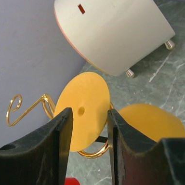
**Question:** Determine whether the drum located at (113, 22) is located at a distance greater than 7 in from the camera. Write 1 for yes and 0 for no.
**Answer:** 1

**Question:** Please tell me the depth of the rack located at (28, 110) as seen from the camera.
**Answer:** About 11.0 in.

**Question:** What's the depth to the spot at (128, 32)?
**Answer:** About 14.0 in.

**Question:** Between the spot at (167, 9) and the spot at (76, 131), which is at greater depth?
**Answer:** The spot at (167, 9).

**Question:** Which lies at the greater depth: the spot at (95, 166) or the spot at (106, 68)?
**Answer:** The spot at (95, 166).

